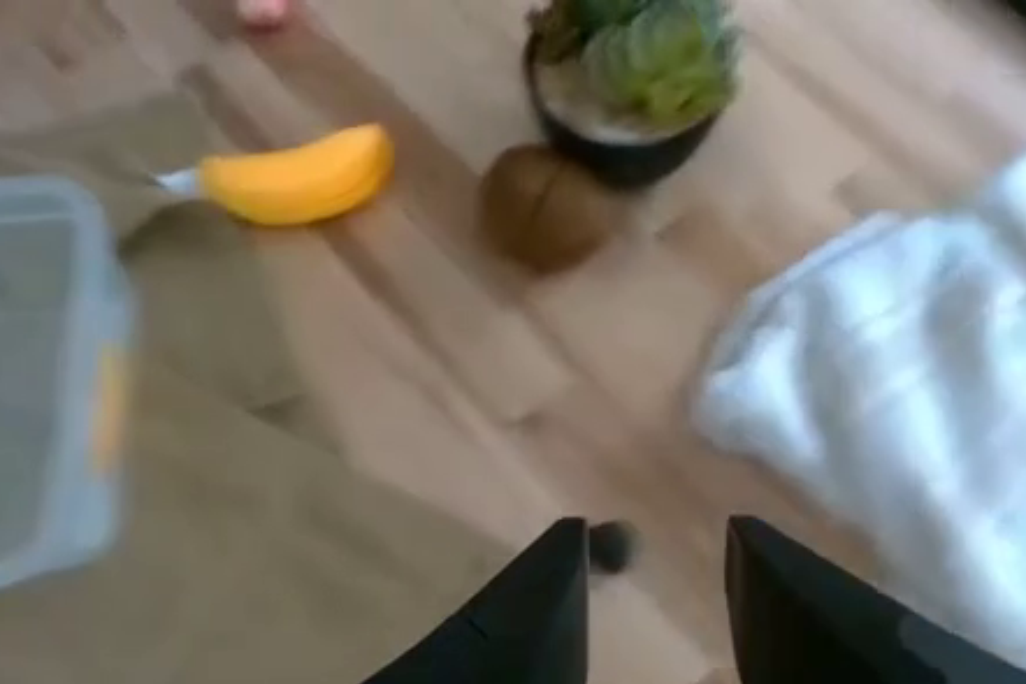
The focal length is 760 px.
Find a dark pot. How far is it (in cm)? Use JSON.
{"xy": [630, 165], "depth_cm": 36.1}
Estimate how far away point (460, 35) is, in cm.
43.5
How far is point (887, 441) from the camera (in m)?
0.324
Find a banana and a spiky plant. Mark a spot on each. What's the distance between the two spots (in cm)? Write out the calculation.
Banana: at (293, 186), depth ≈ 36.5 cm
Spiky plant: at (655, 47), depth ≈ 33.9 cm
Difference across the image ≈ 18.3 cm
Depth difference = 36.5 − 33.9 = 2.6 cm
Straight-line distance = √(difference across the image² + depth difference²) = √(18.3² + 2.6²) = 18.5 cm
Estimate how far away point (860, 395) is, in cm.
33.5
